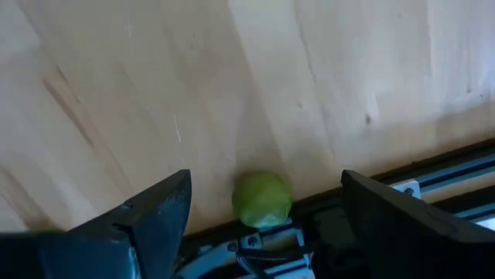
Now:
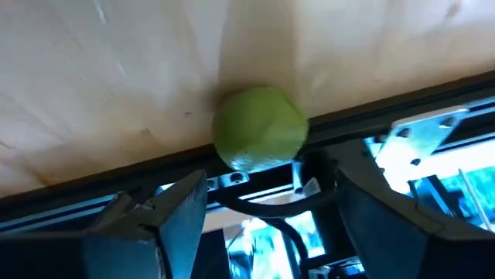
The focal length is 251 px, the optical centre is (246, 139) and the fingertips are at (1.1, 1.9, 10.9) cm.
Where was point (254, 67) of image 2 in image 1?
[256, 161]
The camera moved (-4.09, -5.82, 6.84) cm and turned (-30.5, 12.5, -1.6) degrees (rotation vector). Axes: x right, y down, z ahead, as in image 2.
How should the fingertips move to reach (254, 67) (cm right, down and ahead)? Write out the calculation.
In image 1: (256, 161)
Lens distortion: small
Corrected for the turn = (256, 161) rotated by (30.5, -12.5, 1.6) degrees = (199, 17)
Parallax in x = 199 − 254 = -55 px
Pixels from centre = 199 − 246 = -47 px
Depth = (focal length × move right − pixels from centre × move ahead) / parallax = (251 × (-4.09) − (-47) × 6.84) / (-55) = (-1026.59 − (-321.48)) / (-55) = -705.11 / (-55) = 12.8 cm
Right of the camera = (x − centre x) × depth / focal length = (254 − 246) × 12.8 / 251 = 0.4 cm
Down from the camera = (y − centre y) × depth / focal length = (67 − 139) × 12.8 / 251 = -3.7 cm
Offset = (right, down, depth) − fingertips = (0.4, -3.7, 12.8) − (1.1, 1.9, 10.9) = (-0.7, -5.6, 1.9) cm
Between the fingers? no
